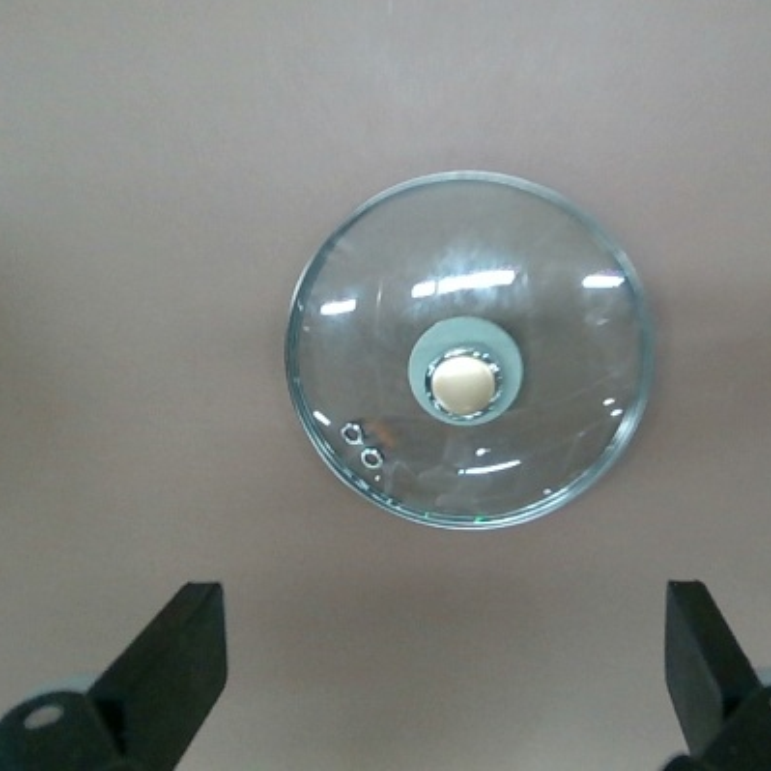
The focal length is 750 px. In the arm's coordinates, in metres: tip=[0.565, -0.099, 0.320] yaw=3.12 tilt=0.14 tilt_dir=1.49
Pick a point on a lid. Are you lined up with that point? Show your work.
Lid: pixel (470, 327)
Where the gripper would land: (482, 298)
Gap right in the image ≈ -0.008 m
Gap up in the image ≈ -0.015 m
Image right, in the arm's axes = (cos(yaw), sin(yaw)) = (cos(3.12), sin(3.12)) = (-1.000, 0.022)
Image up, in the arm's axes = (-sin(yaw), cos(yaw)) = (-0.022, -1.000)
Move = gap right × image right + gap up × image up = -0.008 × (-1.000, 0.022) + (-0.015) × (-0.022, -1.000) = (0.008, 0.015) m
Goal = tip + move = (0.565, -0.099) + (0.008, 0.015) = (0.573, -0.084) m
Length of the move = √(0.008² + 0.015²) = 0.017 m
Lined up (within 0.02 m)? 0.017 < 0.02, so yes
